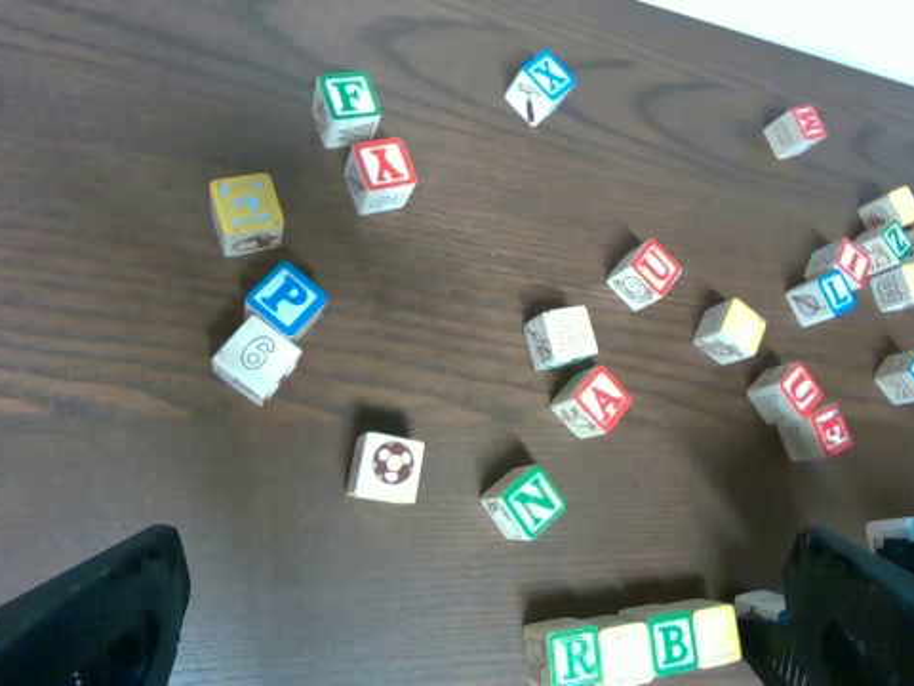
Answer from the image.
Measured against the claw, the pale block at pixel <389, 456> lies left.
Horizontally, the yellow block at pixel <244, 202> is offset from the gripper to the left.
In the gripper's forward direction, the gap from the tips to the pale block at pixel <389, 456> measures 178 millimetres.
